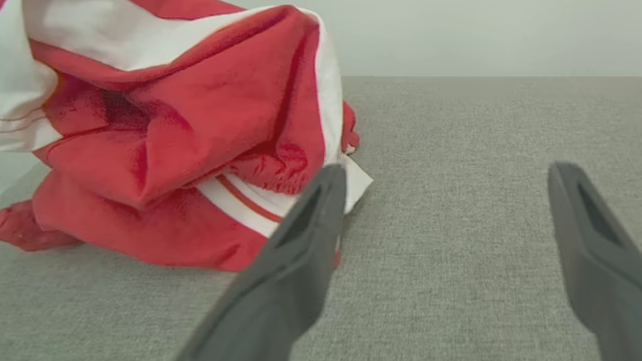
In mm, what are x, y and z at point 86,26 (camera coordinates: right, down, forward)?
(-105, -71, 254)

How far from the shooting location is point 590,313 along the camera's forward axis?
0.254 ft

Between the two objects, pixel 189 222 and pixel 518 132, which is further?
pixel 518 132

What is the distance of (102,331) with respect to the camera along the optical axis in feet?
0.867

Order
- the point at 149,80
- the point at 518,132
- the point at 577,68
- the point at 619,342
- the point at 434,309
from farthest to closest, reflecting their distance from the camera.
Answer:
the point at 577,68, the point at 518,132, the point at 149,80, the point at 434,309, the point at 619,342

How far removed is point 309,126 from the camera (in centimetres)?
25.9

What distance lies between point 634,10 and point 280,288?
629mm

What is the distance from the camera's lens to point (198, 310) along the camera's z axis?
26.0 centimetres

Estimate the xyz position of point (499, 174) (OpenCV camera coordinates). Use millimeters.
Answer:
(110, -3, 297)

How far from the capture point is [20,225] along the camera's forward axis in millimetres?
299

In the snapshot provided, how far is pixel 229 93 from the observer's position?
0.804 ft

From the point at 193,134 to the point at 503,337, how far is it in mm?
164

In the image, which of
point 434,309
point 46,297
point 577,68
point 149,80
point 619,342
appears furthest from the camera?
point 577,68

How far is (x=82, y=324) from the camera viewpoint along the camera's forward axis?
0.890 ft

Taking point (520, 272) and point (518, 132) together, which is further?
point (518, 132)

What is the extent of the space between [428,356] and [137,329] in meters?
0.138

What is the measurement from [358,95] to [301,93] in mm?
192

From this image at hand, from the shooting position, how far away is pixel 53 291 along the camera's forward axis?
297mm

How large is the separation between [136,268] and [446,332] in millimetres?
169

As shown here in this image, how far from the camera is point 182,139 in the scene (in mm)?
241

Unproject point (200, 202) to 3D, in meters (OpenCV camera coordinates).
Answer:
(-0.058, 0.011, 0.271)

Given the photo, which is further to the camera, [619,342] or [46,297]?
[46,297]

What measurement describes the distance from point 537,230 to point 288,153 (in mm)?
137
